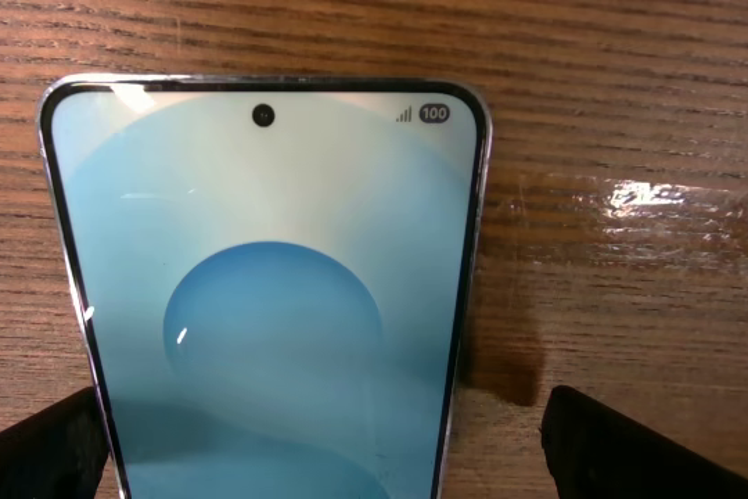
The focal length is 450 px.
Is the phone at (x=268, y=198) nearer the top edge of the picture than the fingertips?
yes

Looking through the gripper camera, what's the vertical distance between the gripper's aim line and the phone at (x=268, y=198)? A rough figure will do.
5 centimeters up

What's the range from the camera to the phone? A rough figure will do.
7 centimeters

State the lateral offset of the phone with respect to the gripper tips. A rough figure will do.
1 centimeter to the left

